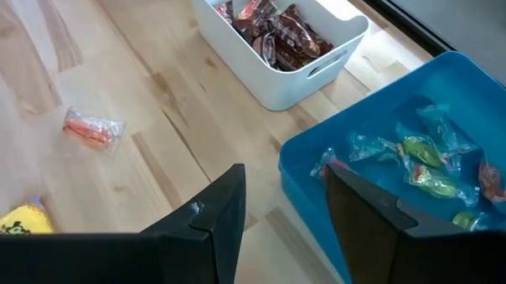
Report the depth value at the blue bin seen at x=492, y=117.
306 millimeters
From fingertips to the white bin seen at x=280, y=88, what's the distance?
181 millimeters
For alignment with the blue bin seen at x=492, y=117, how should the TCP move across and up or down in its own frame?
244 millimeters to the right and 37 millimeters down
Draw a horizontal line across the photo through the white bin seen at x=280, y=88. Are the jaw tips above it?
no
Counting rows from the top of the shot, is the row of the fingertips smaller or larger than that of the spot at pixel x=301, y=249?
smaller
